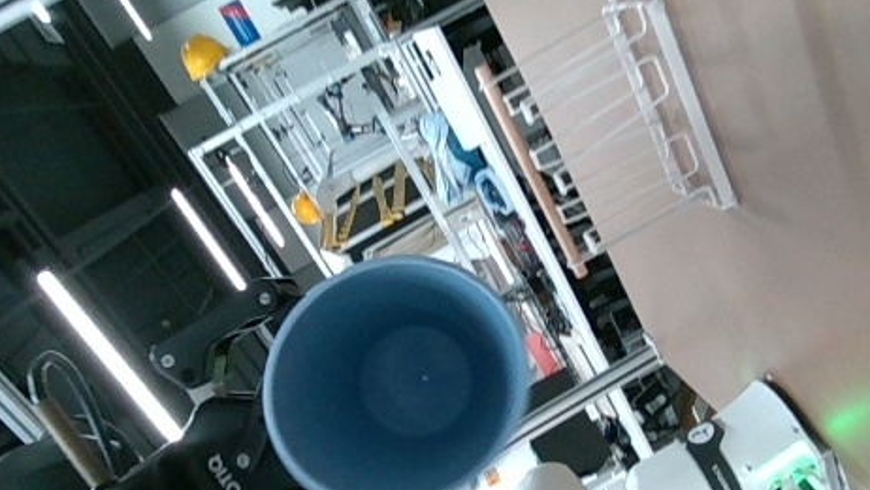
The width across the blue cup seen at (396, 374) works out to 2.9 inches.
